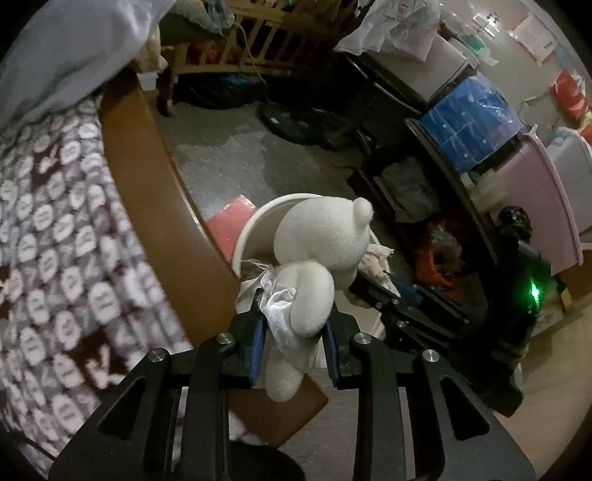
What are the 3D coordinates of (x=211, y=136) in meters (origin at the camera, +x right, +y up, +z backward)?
(-0.334, 0.434, -0.823)

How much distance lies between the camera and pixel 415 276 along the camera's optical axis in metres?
0.96

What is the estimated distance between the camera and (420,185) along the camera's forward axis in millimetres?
816

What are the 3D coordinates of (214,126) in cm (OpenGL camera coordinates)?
(-33.5, 50.0, -85.5)

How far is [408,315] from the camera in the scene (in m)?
0.13

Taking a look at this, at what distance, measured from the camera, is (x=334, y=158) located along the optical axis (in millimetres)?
1102

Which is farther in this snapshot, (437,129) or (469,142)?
(437,129)

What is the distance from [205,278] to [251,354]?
0.374 ft

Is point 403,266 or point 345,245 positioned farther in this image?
point 403,266

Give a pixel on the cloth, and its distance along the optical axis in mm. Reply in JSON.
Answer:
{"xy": [376, 265], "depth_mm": 177}

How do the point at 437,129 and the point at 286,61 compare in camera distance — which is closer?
the point at 437,129

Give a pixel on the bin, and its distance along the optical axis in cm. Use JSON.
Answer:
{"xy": [255, 226], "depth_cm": 31.4}

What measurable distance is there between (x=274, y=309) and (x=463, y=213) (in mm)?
1015

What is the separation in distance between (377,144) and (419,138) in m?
0.51

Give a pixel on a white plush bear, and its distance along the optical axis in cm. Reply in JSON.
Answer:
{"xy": [322, 237], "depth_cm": 10.6}

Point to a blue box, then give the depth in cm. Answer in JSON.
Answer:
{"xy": [470, 122], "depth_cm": 55.0}

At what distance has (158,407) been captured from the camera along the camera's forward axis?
0.04 m

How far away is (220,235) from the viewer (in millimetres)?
547

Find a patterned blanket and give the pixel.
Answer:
(56, 229)

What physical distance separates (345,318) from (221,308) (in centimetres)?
10.8

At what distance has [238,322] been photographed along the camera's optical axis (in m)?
0.09

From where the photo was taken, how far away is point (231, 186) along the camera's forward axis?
2.529ft
